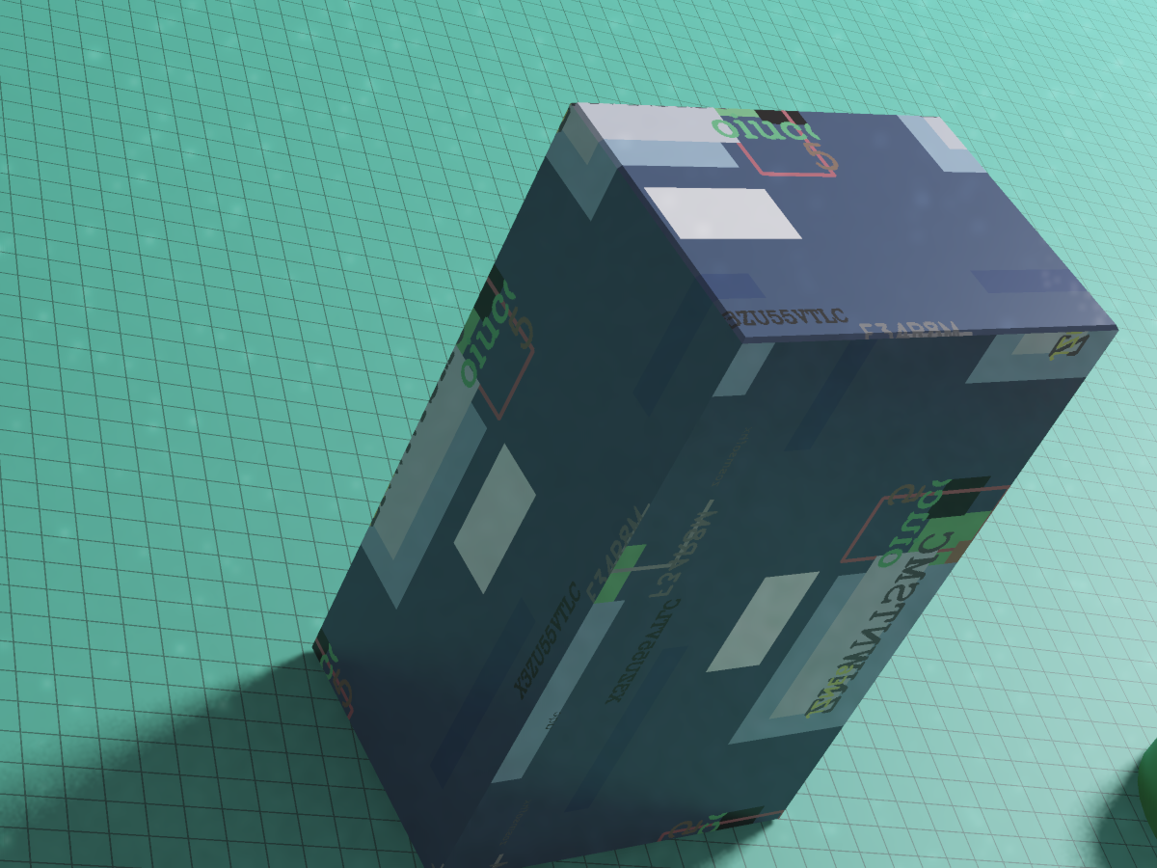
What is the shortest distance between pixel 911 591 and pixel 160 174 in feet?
0.838

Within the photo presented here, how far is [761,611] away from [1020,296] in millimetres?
82

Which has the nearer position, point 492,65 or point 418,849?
point 418,849

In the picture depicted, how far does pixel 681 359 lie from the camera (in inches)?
16.52

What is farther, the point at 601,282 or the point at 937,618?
the point at 937,618

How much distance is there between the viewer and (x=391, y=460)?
23.37 inches

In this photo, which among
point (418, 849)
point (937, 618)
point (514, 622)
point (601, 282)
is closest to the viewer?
point (601, 282)

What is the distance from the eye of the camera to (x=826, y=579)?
0.480 m

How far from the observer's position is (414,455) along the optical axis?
19.45 inches

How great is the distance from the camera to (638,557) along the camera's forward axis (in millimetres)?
441

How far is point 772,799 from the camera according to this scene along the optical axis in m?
0.543

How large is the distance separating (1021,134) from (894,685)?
1.071 ft

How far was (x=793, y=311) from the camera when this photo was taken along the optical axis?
1.373 feet

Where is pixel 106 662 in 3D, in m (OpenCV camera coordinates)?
(-0.101, 0.049, 0.507)

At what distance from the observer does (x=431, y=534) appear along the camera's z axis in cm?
49.0

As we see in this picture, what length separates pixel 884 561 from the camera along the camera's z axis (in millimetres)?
486

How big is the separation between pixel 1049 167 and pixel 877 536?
16.35 inches

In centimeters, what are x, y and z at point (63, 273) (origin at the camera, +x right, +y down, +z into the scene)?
(-13.0, -4.0, 59.7)

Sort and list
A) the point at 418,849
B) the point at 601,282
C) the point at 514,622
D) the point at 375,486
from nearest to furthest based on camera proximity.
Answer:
the point at 601,282 → the point at 514,622 → the point at 418,849 → the point at 375,486

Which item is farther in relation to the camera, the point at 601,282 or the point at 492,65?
the point at 492,65

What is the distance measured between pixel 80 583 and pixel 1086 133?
0.499 metres

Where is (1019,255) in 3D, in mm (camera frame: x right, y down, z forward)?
(87, -35, 466)

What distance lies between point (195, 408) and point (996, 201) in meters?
0.208
